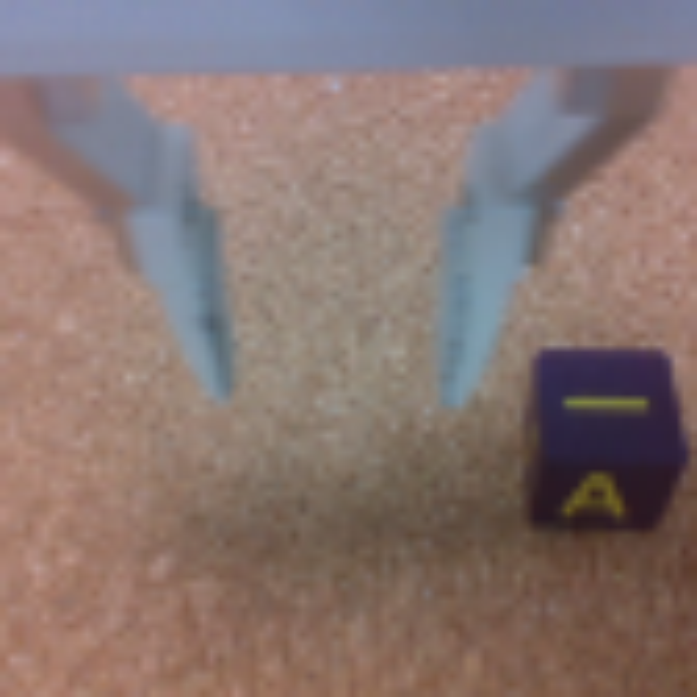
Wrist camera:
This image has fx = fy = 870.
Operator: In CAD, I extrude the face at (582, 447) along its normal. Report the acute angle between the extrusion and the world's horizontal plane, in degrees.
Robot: 80°
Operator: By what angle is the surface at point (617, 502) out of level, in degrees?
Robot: 88°
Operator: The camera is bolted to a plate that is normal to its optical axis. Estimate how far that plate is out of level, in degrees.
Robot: 38°
